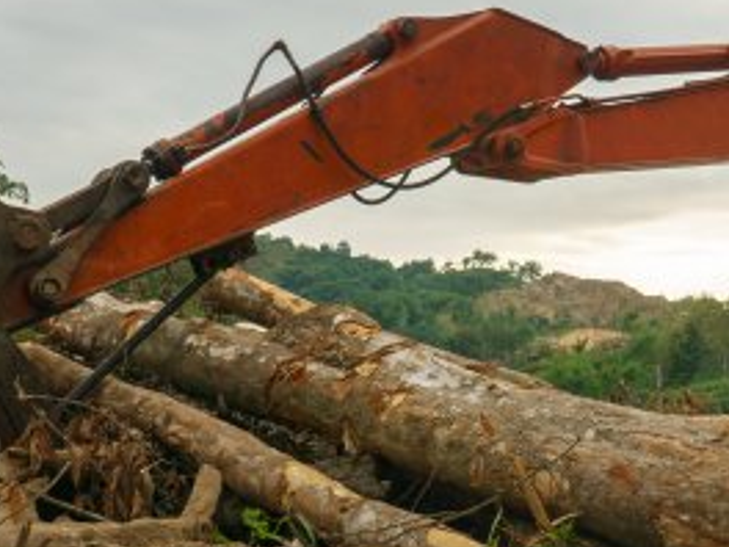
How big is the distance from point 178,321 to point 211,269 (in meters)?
1.59

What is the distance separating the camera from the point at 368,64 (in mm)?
5887

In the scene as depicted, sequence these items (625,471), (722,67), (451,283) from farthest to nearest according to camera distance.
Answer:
(451,283), (722,67), (625,471)

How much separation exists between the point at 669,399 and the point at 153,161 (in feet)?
21.8

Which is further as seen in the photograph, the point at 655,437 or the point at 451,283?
the point at 451,283

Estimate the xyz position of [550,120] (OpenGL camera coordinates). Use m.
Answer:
(0.92, 0.75, -6.30)

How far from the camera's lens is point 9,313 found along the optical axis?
5235 mm

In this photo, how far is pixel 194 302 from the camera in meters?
8.25

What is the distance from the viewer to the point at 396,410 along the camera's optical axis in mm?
5631

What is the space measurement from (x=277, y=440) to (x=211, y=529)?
4.05 feet

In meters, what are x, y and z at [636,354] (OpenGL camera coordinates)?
(6.68, -1.99, -30.89)

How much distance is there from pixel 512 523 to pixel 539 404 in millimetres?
511

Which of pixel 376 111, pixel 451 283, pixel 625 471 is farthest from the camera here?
pixel 451 283

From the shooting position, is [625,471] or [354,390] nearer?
[625,471]

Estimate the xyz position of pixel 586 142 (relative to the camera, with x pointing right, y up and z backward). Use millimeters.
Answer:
(1126, 660, -6429)

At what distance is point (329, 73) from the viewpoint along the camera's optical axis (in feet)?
18.9

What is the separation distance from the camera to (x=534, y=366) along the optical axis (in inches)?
939

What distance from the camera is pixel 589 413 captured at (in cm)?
521

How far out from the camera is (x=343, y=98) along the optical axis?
18.7ft

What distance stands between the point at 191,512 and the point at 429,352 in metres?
1.47

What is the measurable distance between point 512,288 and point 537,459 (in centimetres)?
4599

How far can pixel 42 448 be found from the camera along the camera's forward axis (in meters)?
4.98

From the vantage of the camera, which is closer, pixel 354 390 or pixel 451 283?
pixel 354 390
